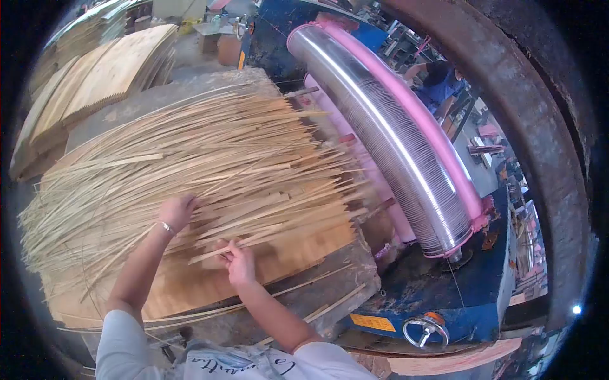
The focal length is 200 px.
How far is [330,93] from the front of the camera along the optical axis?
0.764 metres

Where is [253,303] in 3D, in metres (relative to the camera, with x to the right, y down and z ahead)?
(-0.113, 0.240, 0.353)

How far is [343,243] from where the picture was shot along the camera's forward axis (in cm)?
61.0

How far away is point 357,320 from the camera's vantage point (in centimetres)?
74.9

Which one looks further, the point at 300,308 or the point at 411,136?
the point at 411,136

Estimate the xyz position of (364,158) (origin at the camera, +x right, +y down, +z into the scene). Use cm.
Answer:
(30.0, -16.5, 97.4)

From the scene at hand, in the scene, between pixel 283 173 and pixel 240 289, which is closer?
pixel 240 289

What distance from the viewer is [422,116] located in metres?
0.598

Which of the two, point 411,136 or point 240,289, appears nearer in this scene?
point 240,289

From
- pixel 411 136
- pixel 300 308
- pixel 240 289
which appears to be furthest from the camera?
pixel 411 136

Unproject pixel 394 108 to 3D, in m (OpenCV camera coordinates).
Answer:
(0.321, -0.301, 0.617)

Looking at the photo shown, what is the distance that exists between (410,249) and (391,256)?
12.9 centimetres

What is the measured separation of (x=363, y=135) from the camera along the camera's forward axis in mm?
691

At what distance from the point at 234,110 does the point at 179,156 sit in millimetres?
269

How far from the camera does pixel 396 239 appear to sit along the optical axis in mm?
1133

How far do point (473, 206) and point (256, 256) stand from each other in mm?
748

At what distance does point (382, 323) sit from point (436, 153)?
0.668m

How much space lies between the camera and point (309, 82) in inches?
43.94

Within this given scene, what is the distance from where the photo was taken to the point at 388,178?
65.8cm

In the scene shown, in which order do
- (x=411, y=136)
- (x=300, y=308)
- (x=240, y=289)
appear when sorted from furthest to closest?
(x=411, y=136) → (x=300, y=308) → (x=240, y=289)

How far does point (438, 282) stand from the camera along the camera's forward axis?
516 mm

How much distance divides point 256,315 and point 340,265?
1.104 feet

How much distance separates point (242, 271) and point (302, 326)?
0.181 meters
